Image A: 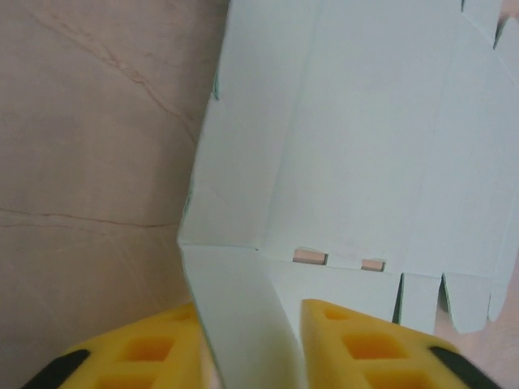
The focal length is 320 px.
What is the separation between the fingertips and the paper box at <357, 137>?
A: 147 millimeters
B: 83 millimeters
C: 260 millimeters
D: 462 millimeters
B

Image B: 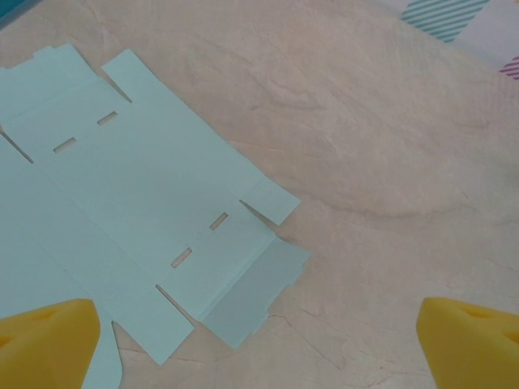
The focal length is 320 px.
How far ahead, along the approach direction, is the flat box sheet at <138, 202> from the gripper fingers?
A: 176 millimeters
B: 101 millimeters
A

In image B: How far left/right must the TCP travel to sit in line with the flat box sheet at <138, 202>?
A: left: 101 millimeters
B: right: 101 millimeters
A

